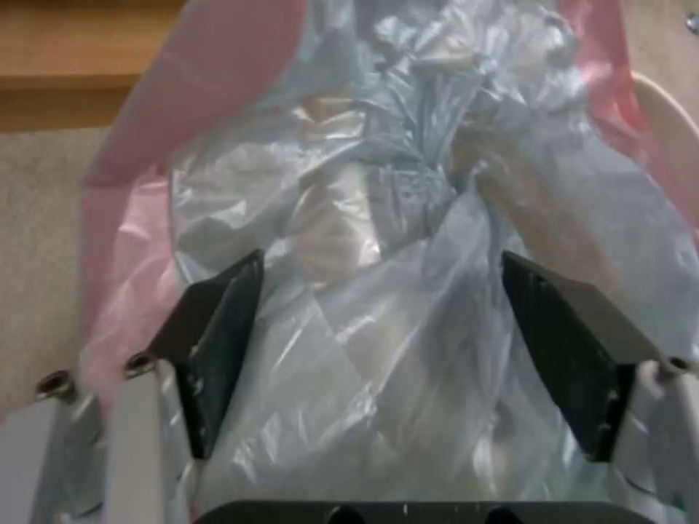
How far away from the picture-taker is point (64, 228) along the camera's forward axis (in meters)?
0.37

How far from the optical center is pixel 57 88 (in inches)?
14.59

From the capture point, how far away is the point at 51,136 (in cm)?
40.0

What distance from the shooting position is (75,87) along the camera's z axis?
0.37m

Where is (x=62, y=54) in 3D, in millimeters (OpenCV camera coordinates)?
(-291, -156, 365)

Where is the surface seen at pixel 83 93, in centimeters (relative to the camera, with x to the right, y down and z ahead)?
(-28.2, -13.2, 38.1)

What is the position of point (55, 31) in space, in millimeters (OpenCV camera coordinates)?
(-303, -176, 372)

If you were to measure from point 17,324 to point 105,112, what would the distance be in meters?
0.19

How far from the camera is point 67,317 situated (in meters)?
0.34

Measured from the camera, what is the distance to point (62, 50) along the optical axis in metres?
0.37

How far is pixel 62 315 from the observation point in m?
0.34

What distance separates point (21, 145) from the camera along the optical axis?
0.39 metres

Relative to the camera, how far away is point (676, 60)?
1039mm
